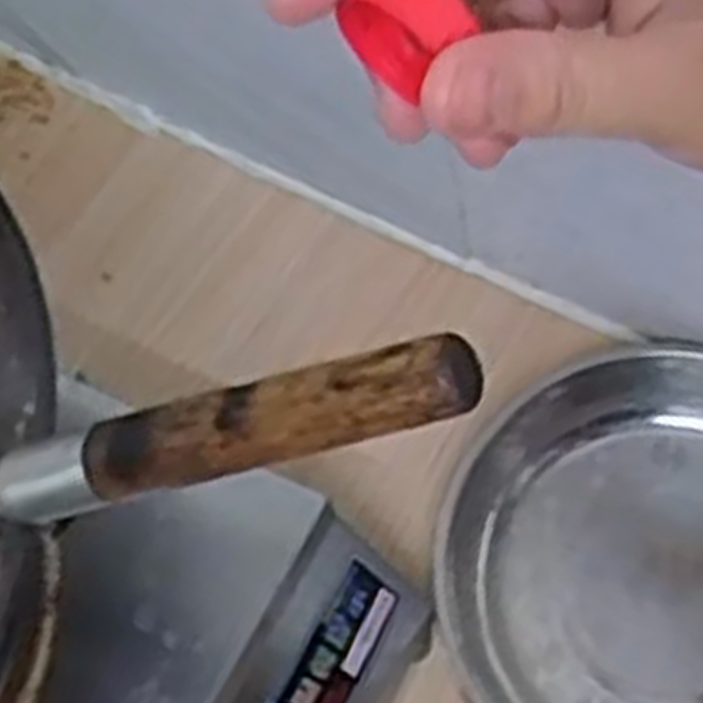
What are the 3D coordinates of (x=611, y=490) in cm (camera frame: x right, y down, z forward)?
(12.7, 6.7, 68.6)

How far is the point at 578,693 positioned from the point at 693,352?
170 mm

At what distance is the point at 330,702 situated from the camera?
58.2 cm

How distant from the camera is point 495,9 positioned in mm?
323

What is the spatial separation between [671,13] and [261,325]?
49.9 cm

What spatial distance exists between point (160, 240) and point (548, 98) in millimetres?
543

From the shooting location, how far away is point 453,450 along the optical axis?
2.380ft

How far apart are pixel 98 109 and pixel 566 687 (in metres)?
0.428

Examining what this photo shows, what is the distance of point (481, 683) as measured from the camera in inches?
24.53

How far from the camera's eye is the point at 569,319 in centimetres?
73.1

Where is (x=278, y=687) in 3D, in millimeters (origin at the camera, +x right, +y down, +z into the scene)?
(-28, 130, 572)

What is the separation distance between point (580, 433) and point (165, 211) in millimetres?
271

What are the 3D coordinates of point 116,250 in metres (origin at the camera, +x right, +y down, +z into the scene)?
(-0.128, -0.056, 0.780)

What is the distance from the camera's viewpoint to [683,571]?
0.670 metres

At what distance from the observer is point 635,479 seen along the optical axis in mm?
685

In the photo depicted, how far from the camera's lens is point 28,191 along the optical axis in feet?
2.651

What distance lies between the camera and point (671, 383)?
2.175 ft
